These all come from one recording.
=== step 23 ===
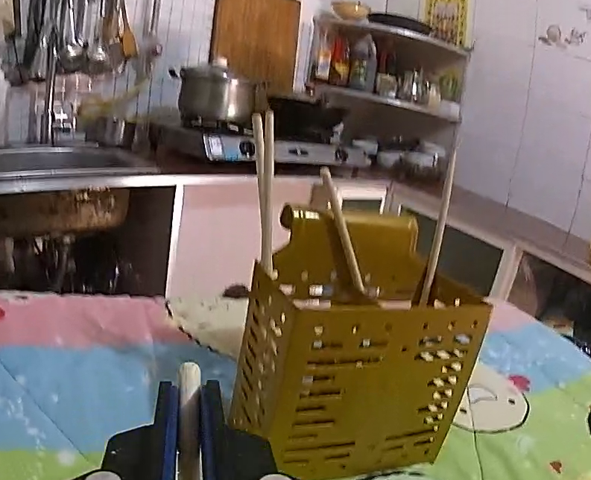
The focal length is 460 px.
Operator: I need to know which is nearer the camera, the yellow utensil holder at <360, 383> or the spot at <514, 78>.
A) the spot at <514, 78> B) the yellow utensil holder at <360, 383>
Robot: B
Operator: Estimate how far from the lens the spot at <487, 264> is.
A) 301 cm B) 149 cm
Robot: B
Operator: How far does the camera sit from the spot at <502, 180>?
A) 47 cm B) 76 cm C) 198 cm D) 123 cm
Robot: C
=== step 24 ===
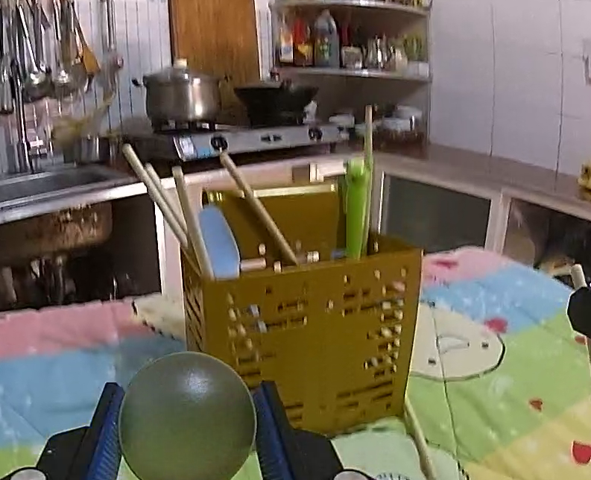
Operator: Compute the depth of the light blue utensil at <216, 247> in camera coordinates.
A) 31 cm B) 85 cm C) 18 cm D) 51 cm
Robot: A
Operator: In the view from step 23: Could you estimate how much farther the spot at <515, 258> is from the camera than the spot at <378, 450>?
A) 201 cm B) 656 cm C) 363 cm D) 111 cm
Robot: D
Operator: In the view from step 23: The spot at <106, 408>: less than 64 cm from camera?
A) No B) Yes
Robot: B
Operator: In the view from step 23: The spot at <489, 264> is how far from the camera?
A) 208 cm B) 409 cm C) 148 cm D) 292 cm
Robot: C
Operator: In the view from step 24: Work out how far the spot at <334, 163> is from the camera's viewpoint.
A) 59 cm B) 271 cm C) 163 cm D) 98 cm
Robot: C
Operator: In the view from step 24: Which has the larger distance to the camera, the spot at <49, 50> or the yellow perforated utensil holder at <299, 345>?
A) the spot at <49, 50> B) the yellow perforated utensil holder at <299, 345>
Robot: A
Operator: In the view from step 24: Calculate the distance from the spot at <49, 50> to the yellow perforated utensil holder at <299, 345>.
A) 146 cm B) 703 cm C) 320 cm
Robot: A
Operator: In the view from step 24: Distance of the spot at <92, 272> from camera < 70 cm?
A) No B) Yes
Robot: A
